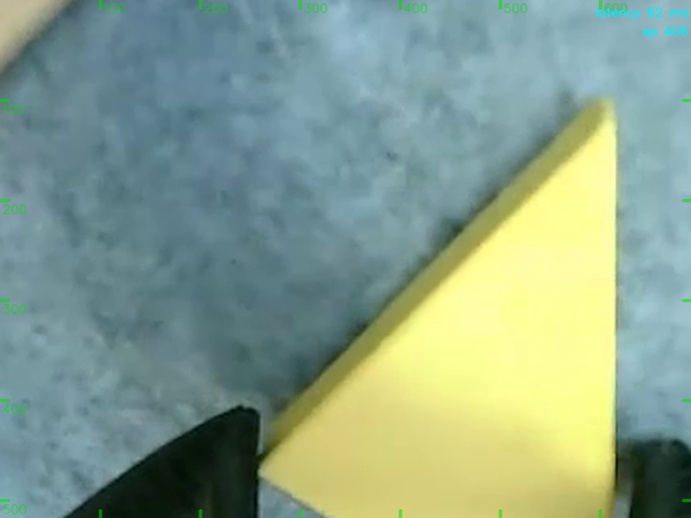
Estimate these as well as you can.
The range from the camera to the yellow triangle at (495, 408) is 11 cm.
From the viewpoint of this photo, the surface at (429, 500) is 12 cm away.
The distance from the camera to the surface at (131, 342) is 12 cm.
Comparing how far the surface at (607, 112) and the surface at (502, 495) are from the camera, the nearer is the surface at (607, 112).
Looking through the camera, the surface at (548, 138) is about 10 cm away.
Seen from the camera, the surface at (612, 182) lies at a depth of 9 cm.
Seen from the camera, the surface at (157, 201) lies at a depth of 11 cm.
